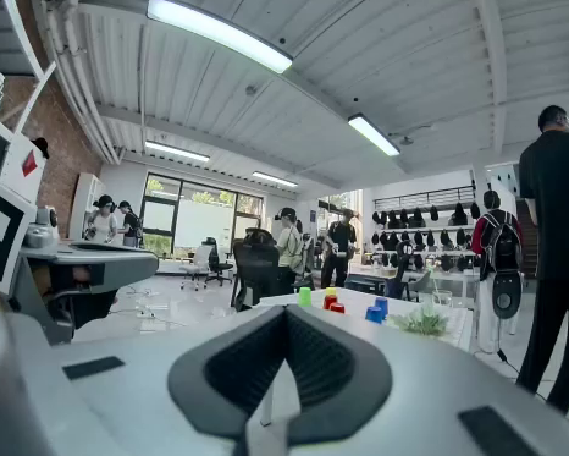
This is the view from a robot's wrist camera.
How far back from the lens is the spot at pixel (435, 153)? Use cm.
about 282 centimeters
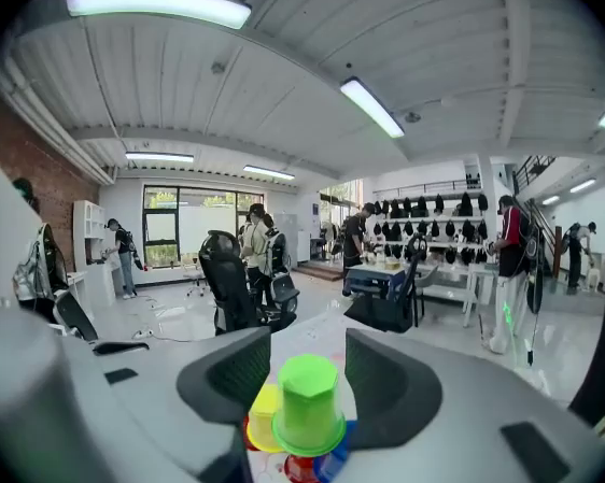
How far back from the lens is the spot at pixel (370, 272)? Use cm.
about 203 centimeters
